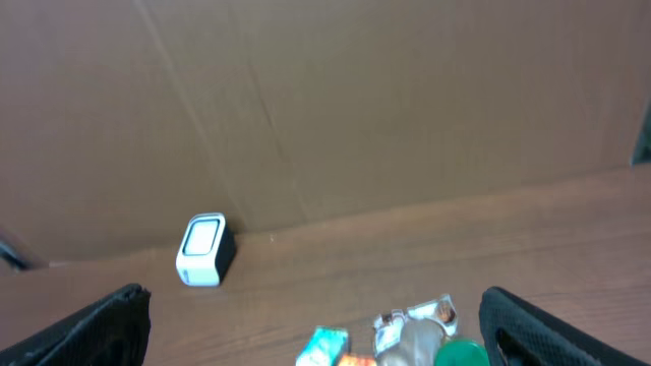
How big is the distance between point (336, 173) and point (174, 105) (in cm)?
33.3

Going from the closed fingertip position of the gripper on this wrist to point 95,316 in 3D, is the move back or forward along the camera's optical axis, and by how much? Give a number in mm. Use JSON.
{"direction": "back", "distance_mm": 22}

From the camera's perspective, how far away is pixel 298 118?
0.61 metres

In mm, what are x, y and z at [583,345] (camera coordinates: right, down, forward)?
(50, 31, 62)

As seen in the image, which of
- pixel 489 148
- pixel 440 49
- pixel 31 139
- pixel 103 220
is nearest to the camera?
pixel 440 49

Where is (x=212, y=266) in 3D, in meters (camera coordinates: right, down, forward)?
(-0.209, 0.161, 0.622)

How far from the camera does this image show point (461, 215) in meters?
0.64

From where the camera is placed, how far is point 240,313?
58.1cm

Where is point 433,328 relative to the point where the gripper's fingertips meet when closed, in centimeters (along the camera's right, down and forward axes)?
(13.4, 14.3, 30.1)

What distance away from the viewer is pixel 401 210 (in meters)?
0.69

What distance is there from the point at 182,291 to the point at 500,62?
2.369ft

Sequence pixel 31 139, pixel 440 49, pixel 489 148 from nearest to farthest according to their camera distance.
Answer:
pixel 440 49
pixel 489 148
pixel 31 139

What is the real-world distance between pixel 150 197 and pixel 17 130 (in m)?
0.28

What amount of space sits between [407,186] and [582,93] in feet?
1.11

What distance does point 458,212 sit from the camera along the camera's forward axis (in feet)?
2.12

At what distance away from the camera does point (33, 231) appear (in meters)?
0.83

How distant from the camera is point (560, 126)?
0.59 metres

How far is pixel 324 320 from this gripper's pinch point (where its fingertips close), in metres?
0.47

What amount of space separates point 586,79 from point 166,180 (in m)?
0.81

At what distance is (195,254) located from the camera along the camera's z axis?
645mm

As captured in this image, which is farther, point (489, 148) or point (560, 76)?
point (489, 148)

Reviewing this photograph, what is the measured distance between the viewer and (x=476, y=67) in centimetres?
54.1

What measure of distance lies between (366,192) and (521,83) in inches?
13.36

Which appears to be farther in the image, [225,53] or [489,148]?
[489,148]

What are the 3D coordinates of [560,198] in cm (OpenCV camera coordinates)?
(44.3, 3.2, 60.8)

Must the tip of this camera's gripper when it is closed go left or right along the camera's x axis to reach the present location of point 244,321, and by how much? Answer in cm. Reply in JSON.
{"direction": "left", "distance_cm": 13.4}

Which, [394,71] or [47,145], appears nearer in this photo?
[394,71]
